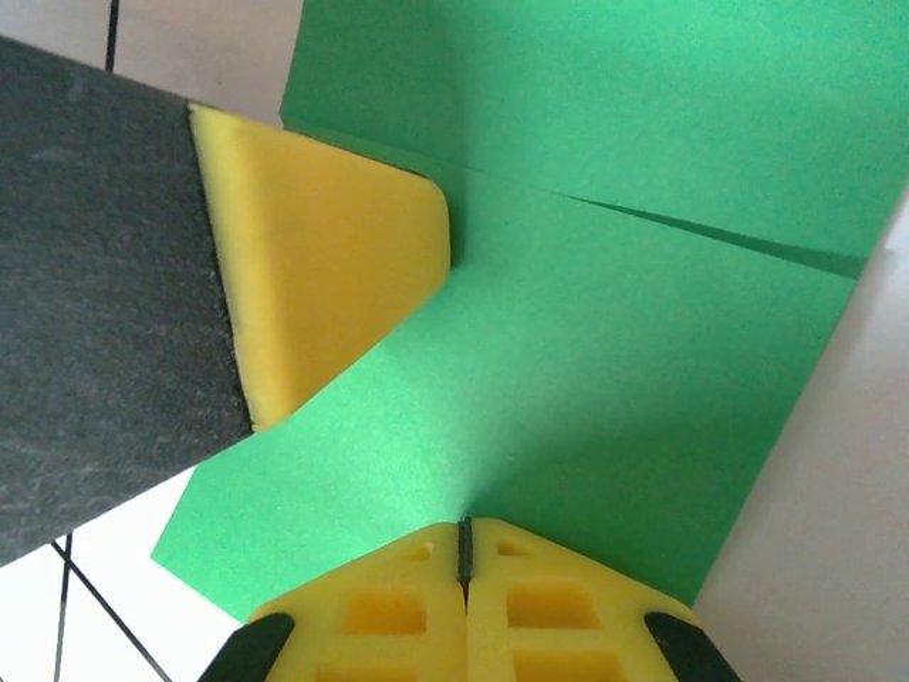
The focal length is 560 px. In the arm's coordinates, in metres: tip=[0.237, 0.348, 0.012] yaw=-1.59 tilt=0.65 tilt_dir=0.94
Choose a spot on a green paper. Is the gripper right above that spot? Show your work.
Green paper: pixel (743, 117)
Where the gripper would land: (476, 546)
Error right in the picture ≈ 0.040 m
Error up in the picture ≈ 0.064 m
Picture right, in the arm's axes = (cos(yaw), sin(yaw)) = (cos(-1.59), sin(-1.59)) = (-0.019, -1.000)
Picture up, in the arm's axes = (-sin(yaw), cos(yaw)) = (1.000, -0.019)
Move = error right * picture right + error up * picture up = 0.040 * (-0.019, -1.000) + 0.064 * (1.000, -0.019) = (0.063, -0.041) m
Goal = tip + move = (0.237, 0.348) + (0.063, -0.041) = (0.300, 0.307) m
Distance to move = sqrt(0.063^2 + (-0.041)^2) = 0.075 m
Lined up (within 0.02 m)? 0.075 >= 0.02, so no
